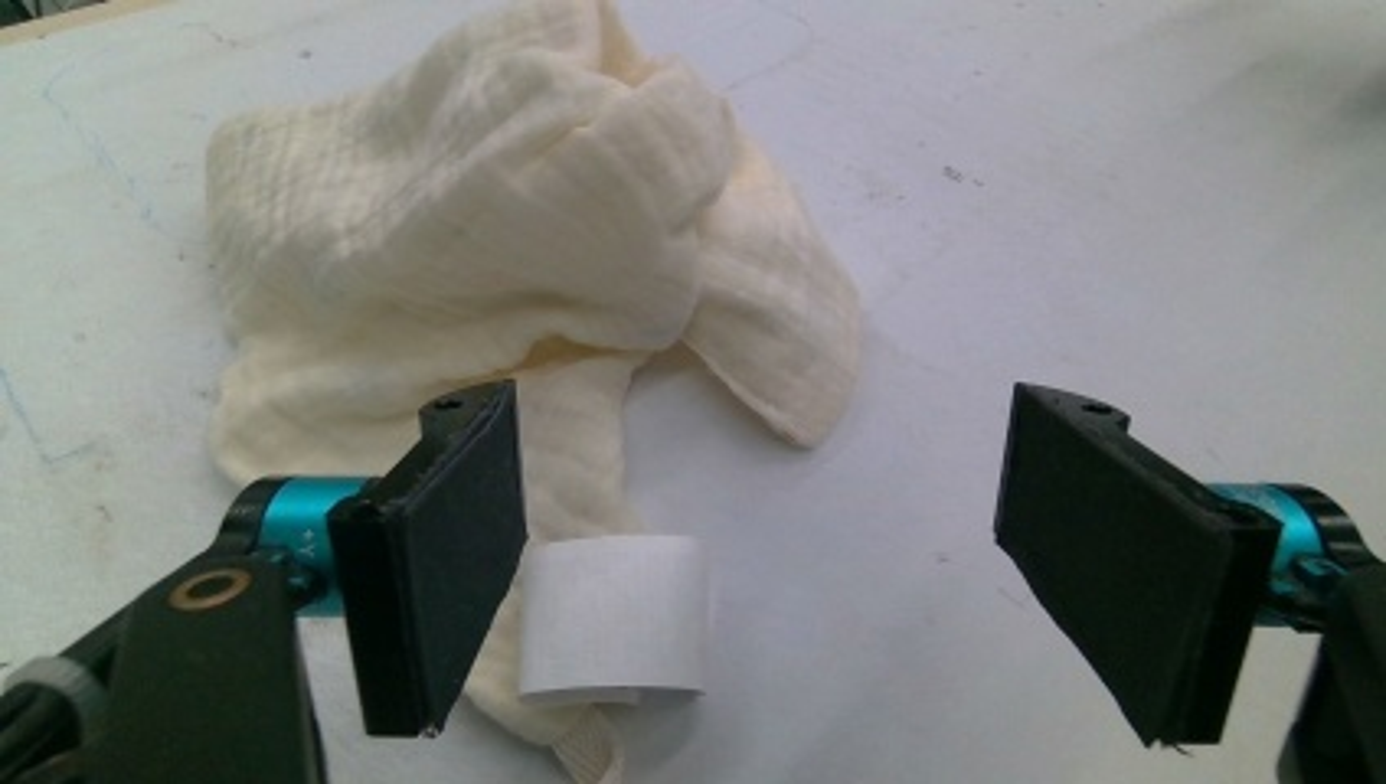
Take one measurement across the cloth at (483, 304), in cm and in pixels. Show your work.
Actual size ≈ 16.4 cm
Endpoints: (213, 417), (784, 180)
Size in the image = √((784 - 213)² + (417 - 180)²) = 618 px
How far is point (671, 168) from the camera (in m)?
0.147
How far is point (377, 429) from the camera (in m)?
0.175
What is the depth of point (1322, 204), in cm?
25.8
